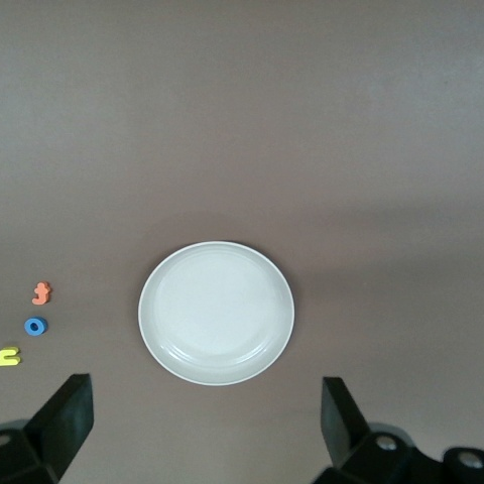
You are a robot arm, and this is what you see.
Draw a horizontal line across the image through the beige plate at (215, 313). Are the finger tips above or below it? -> below
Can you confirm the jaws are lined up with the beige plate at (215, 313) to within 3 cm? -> no
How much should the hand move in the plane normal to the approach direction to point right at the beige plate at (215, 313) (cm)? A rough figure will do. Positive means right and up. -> (-1, -7)
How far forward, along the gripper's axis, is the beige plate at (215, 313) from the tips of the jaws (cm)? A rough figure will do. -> 35
